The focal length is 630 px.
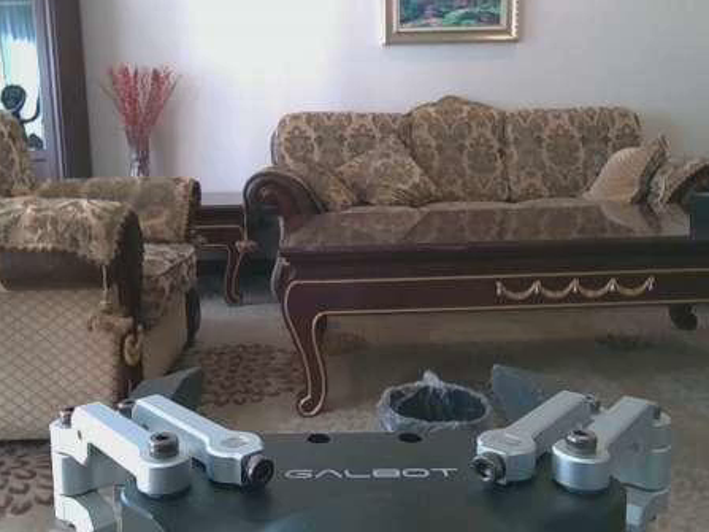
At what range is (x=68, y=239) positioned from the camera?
137.0cm

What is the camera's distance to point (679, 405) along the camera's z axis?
1908mm

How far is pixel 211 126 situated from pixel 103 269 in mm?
2471

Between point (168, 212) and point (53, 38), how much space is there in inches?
63.72

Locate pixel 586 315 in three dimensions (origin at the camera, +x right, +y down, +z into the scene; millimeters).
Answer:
(1030, 217, 2862)

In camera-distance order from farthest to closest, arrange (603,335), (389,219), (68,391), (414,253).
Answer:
1. (603,335)
2. (389,219)
3. (414,253)
4. (68,391)

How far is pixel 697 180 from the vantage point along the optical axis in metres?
2.966

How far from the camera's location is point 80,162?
349.8 cm

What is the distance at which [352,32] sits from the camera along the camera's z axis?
3650 mm

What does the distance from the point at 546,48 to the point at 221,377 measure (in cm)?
281.2

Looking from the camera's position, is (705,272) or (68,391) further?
(705,272)

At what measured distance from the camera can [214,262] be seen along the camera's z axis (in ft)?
12.259

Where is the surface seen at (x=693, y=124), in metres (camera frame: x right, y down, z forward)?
(2.067, -0.865, 3.879)

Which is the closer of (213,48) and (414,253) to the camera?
(414,253)

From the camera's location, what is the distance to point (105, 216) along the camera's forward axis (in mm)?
1420

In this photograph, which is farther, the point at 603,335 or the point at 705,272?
the point at 603,335

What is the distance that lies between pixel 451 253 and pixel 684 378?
969 mm

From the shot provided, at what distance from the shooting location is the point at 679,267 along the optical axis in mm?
1841

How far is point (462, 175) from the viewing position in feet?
11.498

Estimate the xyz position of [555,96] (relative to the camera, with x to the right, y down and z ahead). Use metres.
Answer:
(1.215, -1.028, 3.802)

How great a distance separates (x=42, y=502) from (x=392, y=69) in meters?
3.023

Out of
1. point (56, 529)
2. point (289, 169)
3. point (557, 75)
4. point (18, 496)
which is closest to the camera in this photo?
point (56, 529)

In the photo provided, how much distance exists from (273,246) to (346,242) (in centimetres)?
163.0
